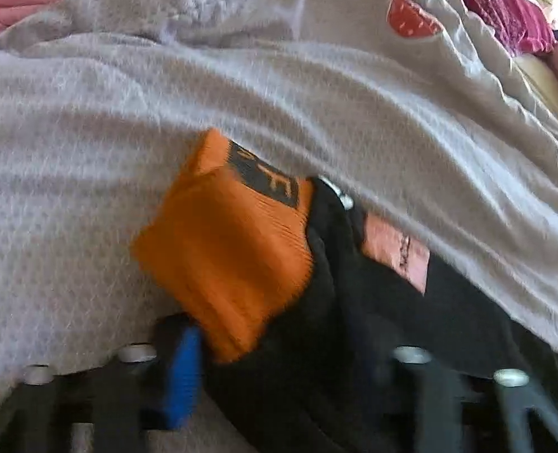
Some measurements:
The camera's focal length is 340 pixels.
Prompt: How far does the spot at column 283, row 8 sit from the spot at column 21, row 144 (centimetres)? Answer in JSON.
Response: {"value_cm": 17.1}

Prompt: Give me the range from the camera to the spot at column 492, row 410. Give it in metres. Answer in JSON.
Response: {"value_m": 0.063}

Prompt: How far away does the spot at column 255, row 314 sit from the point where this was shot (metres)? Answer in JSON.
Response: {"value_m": 0.097}

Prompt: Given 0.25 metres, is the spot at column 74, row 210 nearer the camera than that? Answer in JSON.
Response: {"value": true}

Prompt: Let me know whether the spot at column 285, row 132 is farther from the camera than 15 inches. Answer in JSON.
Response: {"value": false}

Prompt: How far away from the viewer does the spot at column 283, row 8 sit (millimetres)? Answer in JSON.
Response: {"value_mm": 187}

